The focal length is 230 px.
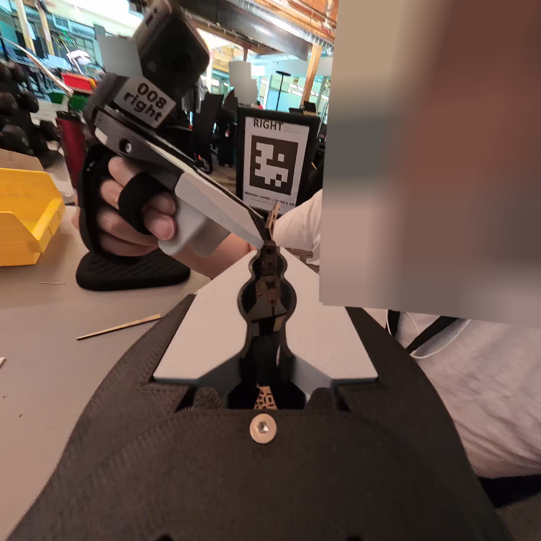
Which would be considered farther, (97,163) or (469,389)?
(469,389)

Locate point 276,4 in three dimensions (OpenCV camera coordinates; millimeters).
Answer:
(126, -5280, 4508)

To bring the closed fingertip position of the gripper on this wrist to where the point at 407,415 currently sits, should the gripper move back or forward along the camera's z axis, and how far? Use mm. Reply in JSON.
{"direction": "back", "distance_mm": 97}

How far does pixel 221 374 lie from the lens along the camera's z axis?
67 millimetres

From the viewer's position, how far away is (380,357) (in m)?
0.07

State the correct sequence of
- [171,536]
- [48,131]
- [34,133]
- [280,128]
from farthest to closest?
1. [48,131]
2. [34,133]
3. [280,128]
4. [171,536]

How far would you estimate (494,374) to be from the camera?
214mm

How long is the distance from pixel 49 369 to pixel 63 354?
20mm

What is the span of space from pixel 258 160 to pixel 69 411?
2.337 feet

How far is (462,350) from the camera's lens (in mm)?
231

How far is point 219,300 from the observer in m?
0.09

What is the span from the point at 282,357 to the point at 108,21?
7196 mm

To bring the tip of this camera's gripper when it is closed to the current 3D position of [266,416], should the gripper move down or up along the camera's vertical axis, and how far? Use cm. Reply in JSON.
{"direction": "down", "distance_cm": 4.8}

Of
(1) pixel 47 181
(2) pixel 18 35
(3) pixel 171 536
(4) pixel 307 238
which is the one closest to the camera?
(3) pixel 171 536

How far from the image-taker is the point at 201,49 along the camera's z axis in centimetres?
17.0

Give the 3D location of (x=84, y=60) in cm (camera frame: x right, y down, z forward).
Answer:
(-332.7, -374.9, 405.1)

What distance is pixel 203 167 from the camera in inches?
90.39

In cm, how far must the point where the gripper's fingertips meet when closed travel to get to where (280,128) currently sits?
62.6

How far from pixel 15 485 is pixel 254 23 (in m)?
7.32

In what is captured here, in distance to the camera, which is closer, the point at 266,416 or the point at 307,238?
the point at 266,416

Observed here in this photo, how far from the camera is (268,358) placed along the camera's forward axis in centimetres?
39.9

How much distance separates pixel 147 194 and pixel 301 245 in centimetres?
30.1

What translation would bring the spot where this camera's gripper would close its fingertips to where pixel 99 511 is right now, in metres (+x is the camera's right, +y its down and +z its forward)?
(-0.029, 0.057, -0.113)

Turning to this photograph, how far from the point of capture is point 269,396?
293 millimetres

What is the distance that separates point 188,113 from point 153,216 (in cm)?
219.7

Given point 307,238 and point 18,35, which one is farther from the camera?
point 18,35

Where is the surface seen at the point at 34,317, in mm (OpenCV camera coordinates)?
(-329, 65, 317)
